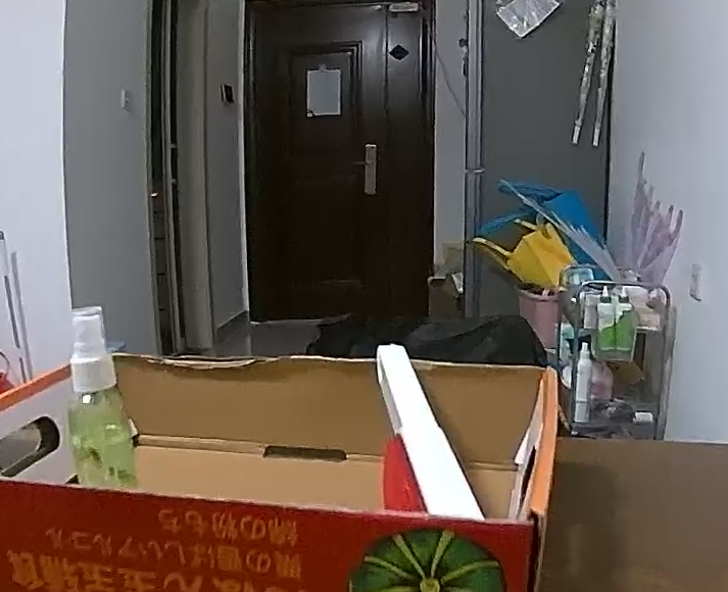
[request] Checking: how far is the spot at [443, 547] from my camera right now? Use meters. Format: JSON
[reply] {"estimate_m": 0.26}
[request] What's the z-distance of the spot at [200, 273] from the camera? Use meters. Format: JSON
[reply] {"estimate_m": 4.04}
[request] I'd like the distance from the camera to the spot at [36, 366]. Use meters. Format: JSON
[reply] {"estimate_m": 2.75}
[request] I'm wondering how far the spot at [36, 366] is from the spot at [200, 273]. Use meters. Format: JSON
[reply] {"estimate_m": 1.40}
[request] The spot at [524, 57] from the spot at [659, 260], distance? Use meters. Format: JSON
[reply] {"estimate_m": 1.17}
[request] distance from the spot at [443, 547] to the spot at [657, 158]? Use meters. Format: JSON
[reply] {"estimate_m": 2.13}
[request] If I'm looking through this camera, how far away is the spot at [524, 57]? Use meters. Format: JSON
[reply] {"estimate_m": 2.85}
